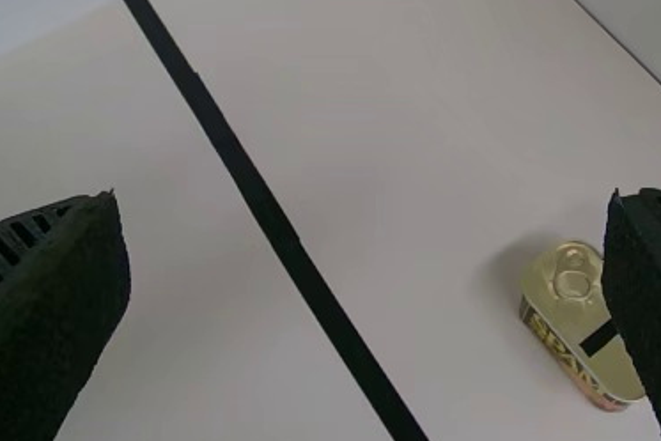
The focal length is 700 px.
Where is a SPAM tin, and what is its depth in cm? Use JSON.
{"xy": [580, 316], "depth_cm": 41.7}
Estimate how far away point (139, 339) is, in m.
0.466
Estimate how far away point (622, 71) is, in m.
0.556
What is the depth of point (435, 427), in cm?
43.2
